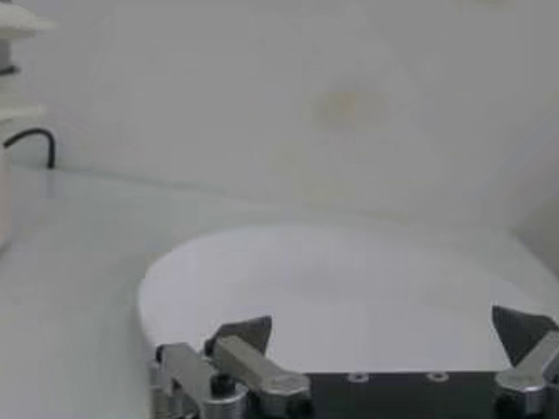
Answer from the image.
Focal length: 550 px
Question: Estimate depth: the plate @ <324, 287>. Report lengths in cm. Just the number.
Answer: 47.7

Question: Please report how much more distance separates the camera from the spot at pixel <367, 179> than from the spot at pixel <47, 206>. Report lengths in cm. Just the number.
Answer: 9.7

Question: Need the closer of the spot at pixel <152, 241> and the spot at pixel <24, 27> to the camera.
Answer: spot at pixel <24, 27>

Question: Work out which of the spot at pixel <287, 334> and the spot at pixel <352, 274> is closer to the camera.
Answer: spot at pixel <287, 334>

Question: Tell me how far into the scene the spot at pixel <77, 151> sits, measured from the camera. Report lengths in cm. Just the number.
Answer: 73.7

Question: The plate @ <324, 287> is how far from the spot at pixel <152, 241>? Report lengths in cm. Just the number.
Answer: 18.3

Question: What's the straight distance from the spot at pixel <352, 274> over to the spot at pixel <367, 179>? Report lengths in cm. Just the number.
Answer: 24.1

